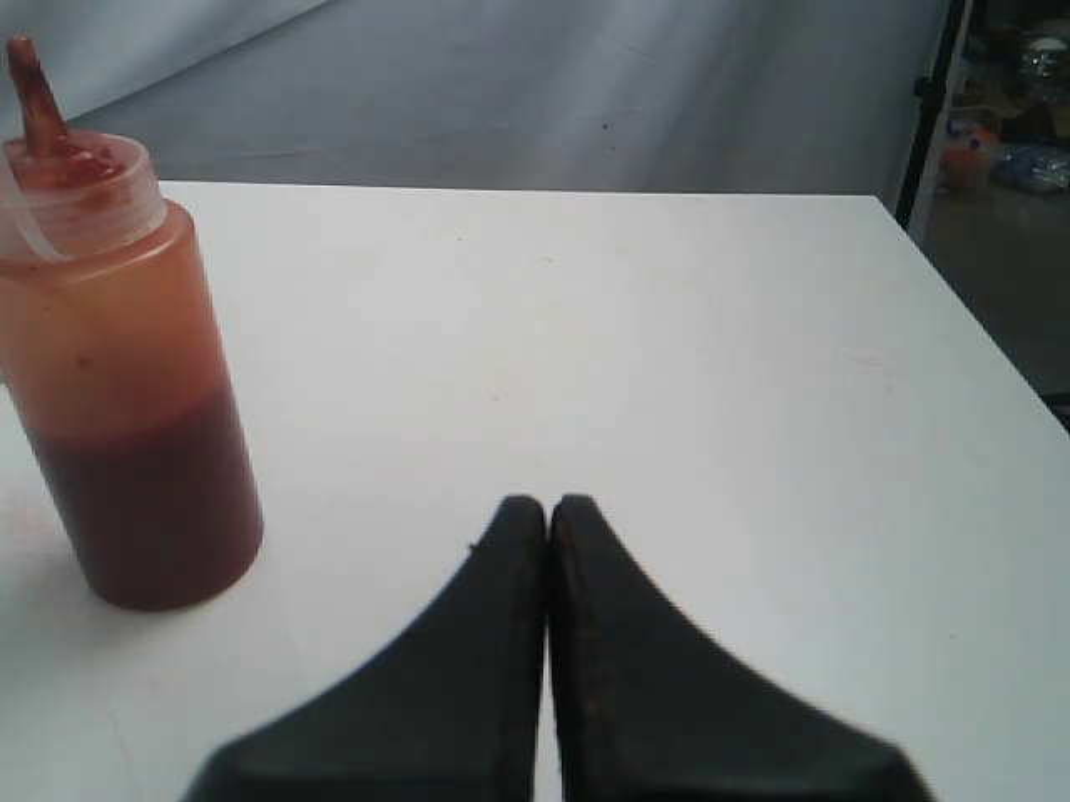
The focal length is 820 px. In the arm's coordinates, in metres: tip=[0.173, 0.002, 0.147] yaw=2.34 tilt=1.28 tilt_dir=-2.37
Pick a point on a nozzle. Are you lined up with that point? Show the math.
Nozzle: at (25, 76)
Where the gripper would land, going straight down: below the image
Error right in the image ≈ -0.151 m
Error up in the image ≈ 0.172 m
Image right, in the arm's axes = (cos(yaw), sin(yaw)) = (cos(2.34), sin(2.34)) = (-0.696, 0.718)
Image up, in the arm's axes = (-sin(yaw), cos(yaw)) = (-0.718, -0.696)
Move = error right × image right + error up × image up = -0.151 × (-0.696, 0.718) + 0.172 × (-0.718, -0.696) = (-0.018, -0.228) m
Target = tip + move = (0.173, 0.002) + (-0.018, -0.228) = (0.155, -0.226) m
Distance to move = √((-0.018)² + (-0.228)²) = 0.229 m
Lined up (within 0.02 m)? 0.229 ≥ 0.02, so no
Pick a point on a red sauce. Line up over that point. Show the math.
Red sauce: at (152, 502)
Where the gripper would land, going straight down: below the image
Error right in the image ≈ -0.140 m
Error up in the image ≈ 0.143 m
Image right, in the arm's axes = (cos(yaw), sin(yaw)) = (cos(2.34), sin(2.34)) = (-0.696, 0.718)
Image up, in the arm's axes = (-sin(yaw), cos(yaw)) = (-0.718, -0.696)
Move = error right × image right + error up × image up = -0.140 × (-0.696, 0.718) + 0.143 × (-0.718, -0.696) = (-0.005, -0.200) m
Target = tip + move = (0.173, 0.002) + (-0.005, -0.200) = (0.168, -0.198) m
Distance to move = √((-0.005)² + (-0.200)²) = 0.200 m
Lined up to begin with (within 0.02 m)? 0.200 ≥ 0.02, so no
